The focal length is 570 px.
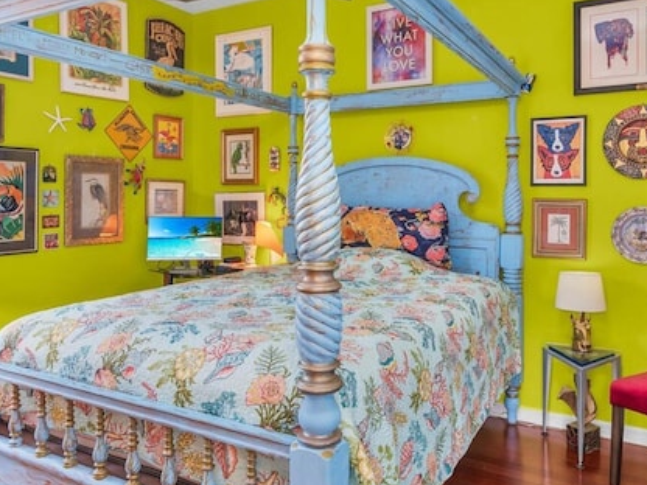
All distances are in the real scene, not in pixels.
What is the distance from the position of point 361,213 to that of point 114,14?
2.28m

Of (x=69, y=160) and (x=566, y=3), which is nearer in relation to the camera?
(x=566, y=3)

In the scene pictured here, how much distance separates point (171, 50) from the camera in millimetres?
4449

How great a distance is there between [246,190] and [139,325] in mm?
2621

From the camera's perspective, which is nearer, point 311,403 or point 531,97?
point 311,403

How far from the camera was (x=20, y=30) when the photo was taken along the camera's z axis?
7.15 ft

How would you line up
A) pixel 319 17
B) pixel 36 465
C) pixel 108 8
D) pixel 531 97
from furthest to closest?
pixel 108 8 > pixel 531 97 > pixel 36 465 > pixel 319 17

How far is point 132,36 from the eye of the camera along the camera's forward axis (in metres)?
4.15

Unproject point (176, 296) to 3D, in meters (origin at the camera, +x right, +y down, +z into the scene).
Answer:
(-0.66, 0.24, 2.62)

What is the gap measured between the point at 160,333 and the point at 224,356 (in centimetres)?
33

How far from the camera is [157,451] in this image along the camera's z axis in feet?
5.69

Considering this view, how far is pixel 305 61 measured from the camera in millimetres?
1284

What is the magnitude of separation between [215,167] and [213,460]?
3.34 m

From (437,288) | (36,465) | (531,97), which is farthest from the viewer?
(531,97)

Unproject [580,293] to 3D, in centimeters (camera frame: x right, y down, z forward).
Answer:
(135, 26, 294)

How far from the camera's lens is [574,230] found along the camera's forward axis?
324 cm

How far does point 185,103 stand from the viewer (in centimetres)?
468

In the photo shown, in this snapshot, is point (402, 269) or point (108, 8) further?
point (108, 8)

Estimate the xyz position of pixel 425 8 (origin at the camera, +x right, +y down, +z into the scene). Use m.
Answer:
(0.35, -0.80, 1.88)

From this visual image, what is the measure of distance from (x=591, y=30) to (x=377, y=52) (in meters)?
1.37

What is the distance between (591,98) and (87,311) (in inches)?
111

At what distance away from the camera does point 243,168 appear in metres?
4.51

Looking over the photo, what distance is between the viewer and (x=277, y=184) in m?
4.35
